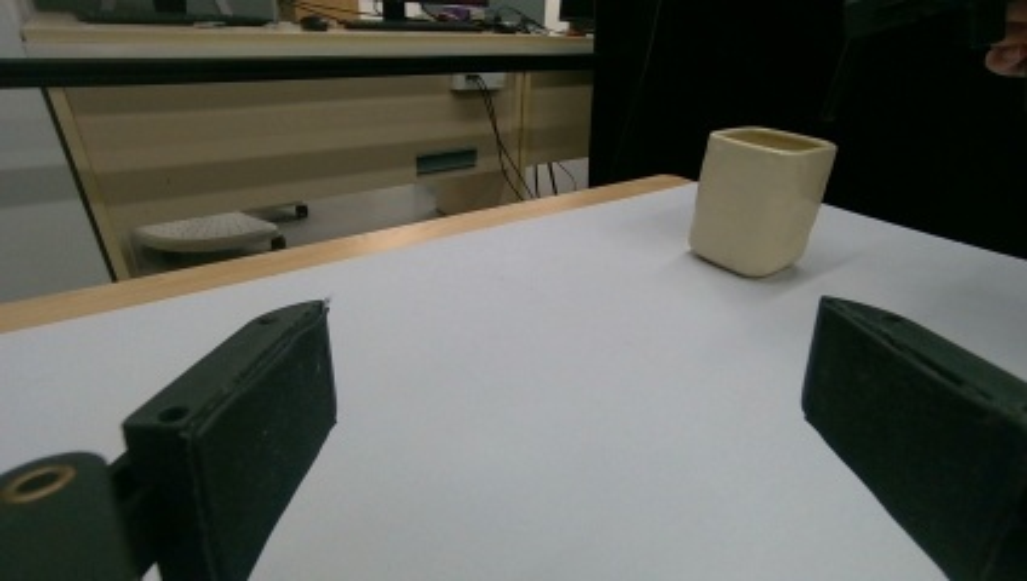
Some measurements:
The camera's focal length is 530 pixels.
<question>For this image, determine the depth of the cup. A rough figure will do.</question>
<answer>408 millimeters</answer>
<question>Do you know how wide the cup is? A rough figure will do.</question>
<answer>94 millimeters</answer>
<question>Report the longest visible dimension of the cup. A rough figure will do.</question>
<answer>132 millimeters</answer>
